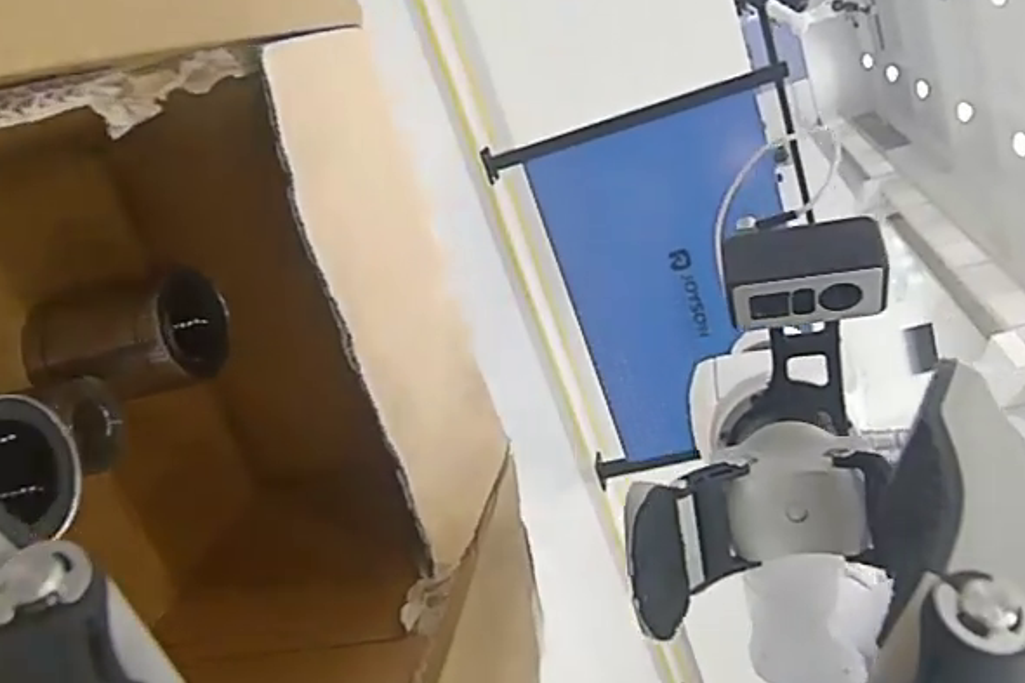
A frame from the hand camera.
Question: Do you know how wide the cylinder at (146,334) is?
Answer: 4.8 cm

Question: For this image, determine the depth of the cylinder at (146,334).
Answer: 34.4 cm

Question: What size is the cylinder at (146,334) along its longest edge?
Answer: 8.4 cm

